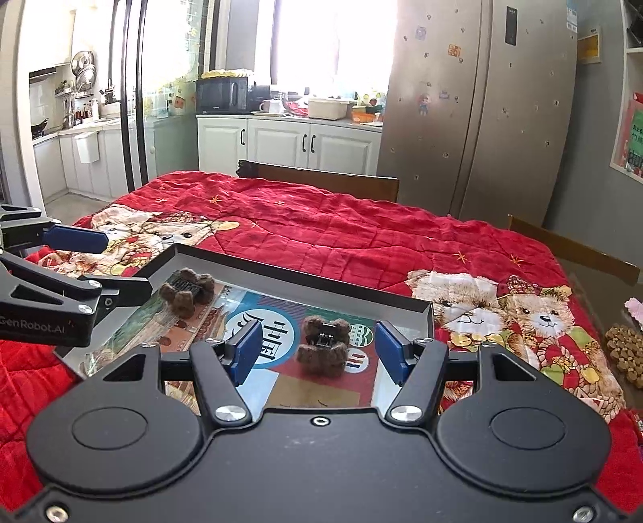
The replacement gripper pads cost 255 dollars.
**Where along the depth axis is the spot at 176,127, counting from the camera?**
About 1.94 m.

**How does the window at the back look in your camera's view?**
It is overexposed, with bright light washing it out to white.

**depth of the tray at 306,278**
About 0.33 m.

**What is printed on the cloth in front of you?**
It has cartoon animals, which look like bears, along with small gold stars.

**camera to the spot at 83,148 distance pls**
About 2.06 m.

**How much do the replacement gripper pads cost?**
They cost 255 dollars.

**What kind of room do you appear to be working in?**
It looks like a home kitchen or dining area.

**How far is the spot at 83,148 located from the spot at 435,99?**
About 2.92 m.

